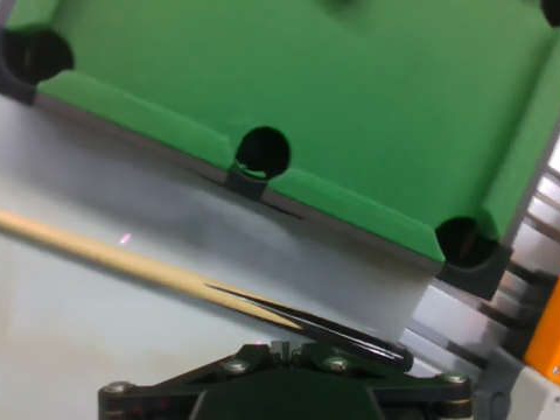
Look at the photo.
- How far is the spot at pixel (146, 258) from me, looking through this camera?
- The z-distance from the camera to the spot at pixel (146, 258) is 0.394m.
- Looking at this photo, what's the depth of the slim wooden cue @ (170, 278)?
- The camera sees the slim wooden cue @ (170, 278) at a depth of 0.387m.
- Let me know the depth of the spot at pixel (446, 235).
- From the lens, the spot at pixel (446, 235) is about 0.360m away.
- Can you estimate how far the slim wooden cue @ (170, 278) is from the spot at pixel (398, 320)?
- The segment joining the spot at pixel (398, 320) and the slim wooden cue @ (170, 278) has a length of 0.179m.
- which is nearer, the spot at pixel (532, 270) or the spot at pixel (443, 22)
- Of the spot at pixel (532, 270) and the spot at pixel (443, 22), the lower depth value goes to the spot at pixel (443, 22).
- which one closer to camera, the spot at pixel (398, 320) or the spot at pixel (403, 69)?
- Comparing how far the spot at pixel (398, 320) and the spot at pixel (403, 69) are from the camera, the nearer is the spot at pixel (403, 69).
